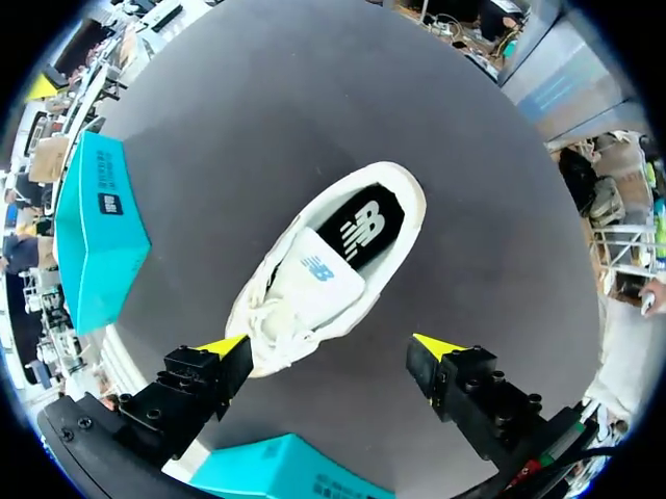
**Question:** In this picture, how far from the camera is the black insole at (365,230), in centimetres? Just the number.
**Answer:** 20.7

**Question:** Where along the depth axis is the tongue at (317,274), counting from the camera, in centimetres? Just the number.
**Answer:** 16.4

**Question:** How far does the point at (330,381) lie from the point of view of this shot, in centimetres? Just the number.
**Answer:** 26.7

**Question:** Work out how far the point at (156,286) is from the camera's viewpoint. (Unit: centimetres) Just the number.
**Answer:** 30.2

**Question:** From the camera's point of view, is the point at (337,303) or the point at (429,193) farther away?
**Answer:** point at (429,193)

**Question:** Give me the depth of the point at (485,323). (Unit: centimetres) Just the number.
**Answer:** 23.6

